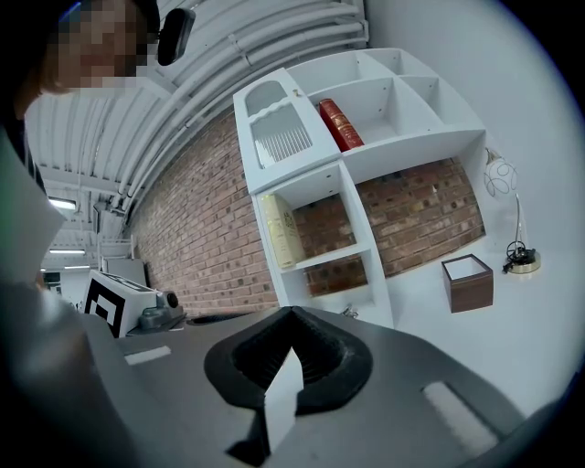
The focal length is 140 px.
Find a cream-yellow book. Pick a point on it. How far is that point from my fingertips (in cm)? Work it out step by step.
Where the fingertips would meet: pixel (283, 299), depth: about 10.7 cm
Cream-yellow book: pixel (281, 230), depth: about 38.8 cm
Ahead = object depth - fingertip depth = 38.8 - 10.7 = 28.1 cm
Right of the fingertips: about -2.1 cm
Down from the fingertips: about -6.5 cm
Straight-line distance = sqrt(ahead^2 + right^2 + down^2) = sqrt(28.1^2 + (-2.1)^2 + (-6.5)^2) = 28.9 cm
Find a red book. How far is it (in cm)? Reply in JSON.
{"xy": [340, 125], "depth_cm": 37.2}
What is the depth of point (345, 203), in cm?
51.5
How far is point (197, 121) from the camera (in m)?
1.050
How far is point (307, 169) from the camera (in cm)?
37.8
